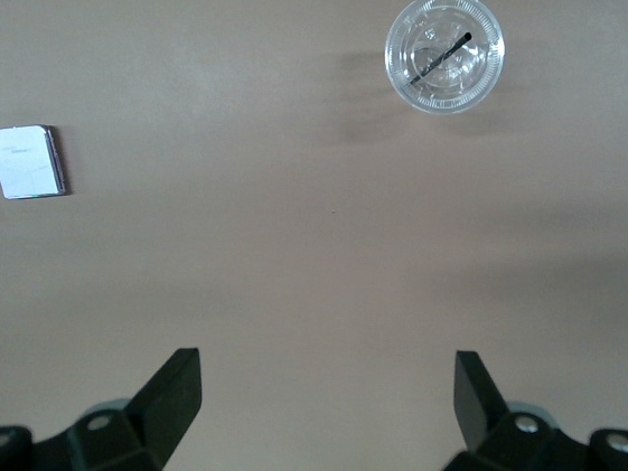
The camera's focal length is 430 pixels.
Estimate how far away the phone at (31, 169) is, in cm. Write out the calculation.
Physical span ≈ 8.8 cm
Edge pixels: (27, 125), (34, 196)
Apparent span = √((34 − 27)² + (196 − 125)²) = 71 px
Distance = focal length × physical span ÷ apparent span = 430 × 8.8 ÷ 71 = 53.3 cm
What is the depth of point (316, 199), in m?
0.531
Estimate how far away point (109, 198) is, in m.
0.545
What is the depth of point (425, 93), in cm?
37.8
